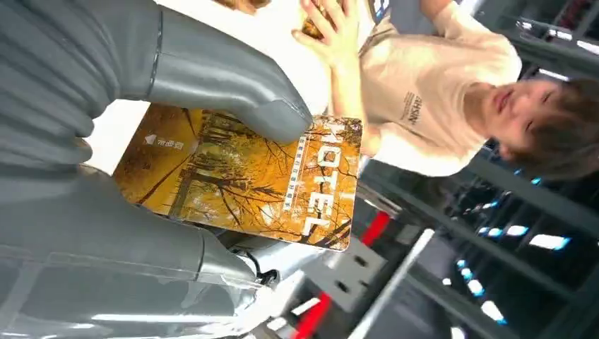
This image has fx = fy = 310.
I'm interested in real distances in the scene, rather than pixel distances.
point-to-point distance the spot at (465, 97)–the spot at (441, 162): 16.7 centimetres.
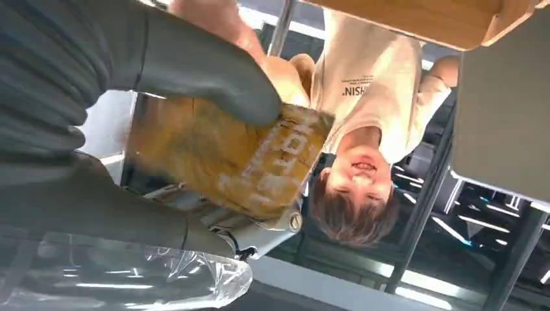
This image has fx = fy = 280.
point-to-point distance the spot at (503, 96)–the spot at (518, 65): 3.2 centimetres.
